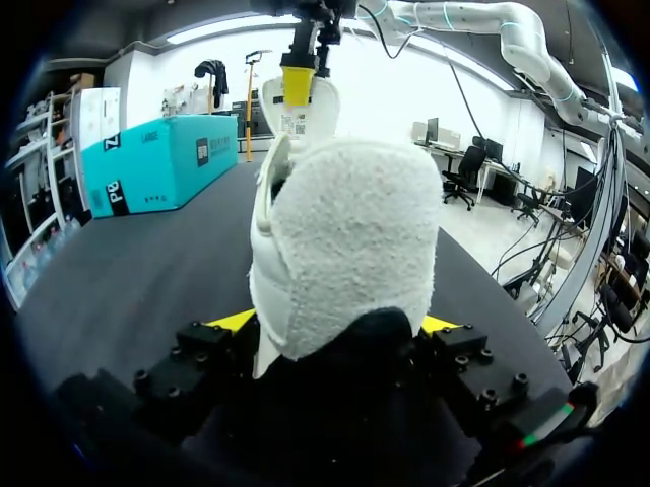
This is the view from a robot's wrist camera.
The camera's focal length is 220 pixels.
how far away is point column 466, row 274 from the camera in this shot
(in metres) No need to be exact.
0.2
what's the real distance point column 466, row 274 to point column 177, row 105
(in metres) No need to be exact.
3.6
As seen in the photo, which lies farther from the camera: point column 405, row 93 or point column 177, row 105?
point column 405, row 93
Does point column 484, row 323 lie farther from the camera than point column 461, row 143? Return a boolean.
False
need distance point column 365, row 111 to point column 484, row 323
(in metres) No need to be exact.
3.3
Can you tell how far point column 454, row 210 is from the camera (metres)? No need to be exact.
2.6
